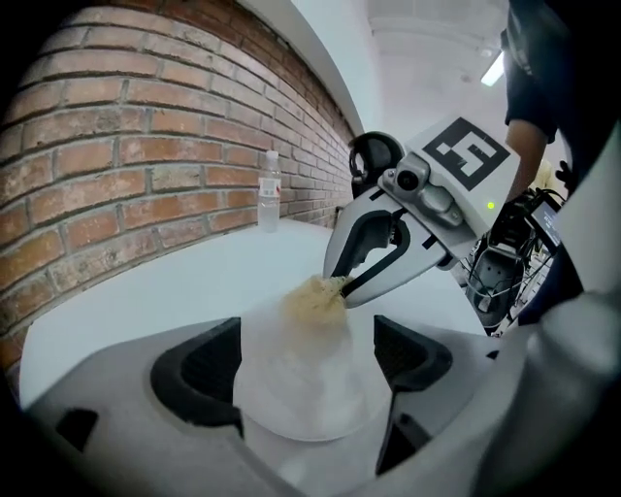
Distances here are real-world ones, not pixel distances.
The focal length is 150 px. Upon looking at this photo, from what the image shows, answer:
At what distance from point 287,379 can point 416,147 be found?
24.5cm

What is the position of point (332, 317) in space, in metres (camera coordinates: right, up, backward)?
(0.018, -0.059, -0.115)

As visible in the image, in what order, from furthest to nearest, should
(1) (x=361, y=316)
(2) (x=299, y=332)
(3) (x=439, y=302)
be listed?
1. (3) (x=439, y=302)
2. (1) (x=361, y=316)
3. (2) (x=299, y=332)

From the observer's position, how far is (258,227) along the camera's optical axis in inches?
18.50

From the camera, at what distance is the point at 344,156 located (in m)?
1.130

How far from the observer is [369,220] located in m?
0.139

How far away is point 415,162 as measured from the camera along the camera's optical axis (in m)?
0.107

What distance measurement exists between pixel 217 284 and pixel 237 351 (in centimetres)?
16.4

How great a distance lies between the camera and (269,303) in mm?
186

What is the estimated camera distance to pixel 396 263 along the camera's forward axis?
12.0 centimetres

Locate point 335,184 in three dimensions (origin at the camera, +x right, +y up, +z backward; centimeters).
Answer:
(19.2, 49.6, -109.9)

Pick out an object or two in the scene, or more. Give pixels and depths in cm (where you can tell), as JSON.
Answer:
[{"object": "sponge", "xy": [312, 296], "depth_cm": 12.1}, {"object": "plate", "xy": [301, 388]}, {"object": "clear bottle", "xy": [269, 191]}]

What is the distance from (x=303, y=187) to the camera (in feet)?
2.281

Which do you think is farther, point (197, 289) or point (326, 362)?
point (197, 289)

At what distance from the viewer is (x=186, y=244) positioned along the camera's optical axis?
0.289 m

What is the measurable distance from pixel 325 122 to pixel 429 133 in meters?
0.848

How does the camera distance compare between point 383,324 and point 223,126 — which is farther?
point 223,126

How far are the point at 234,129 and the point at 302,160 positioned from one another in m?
0.368
